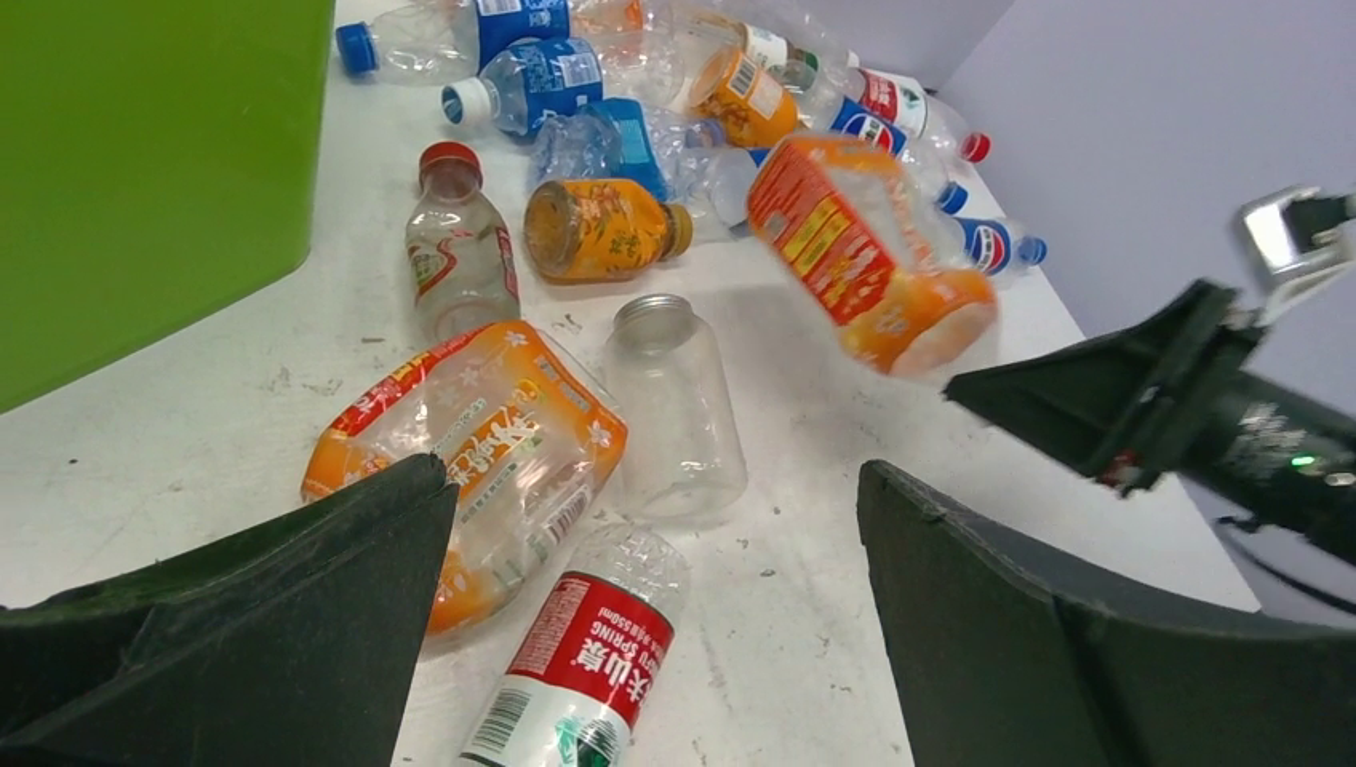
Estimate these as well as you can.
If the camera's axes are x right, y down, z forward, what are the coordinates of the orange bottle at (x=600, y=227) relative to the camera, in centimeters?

(-4.8, -10.6, 44.7)

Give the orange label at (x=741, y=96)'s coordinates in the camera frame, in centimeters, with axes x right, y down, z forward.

(5.7, -25.2, 58.9)

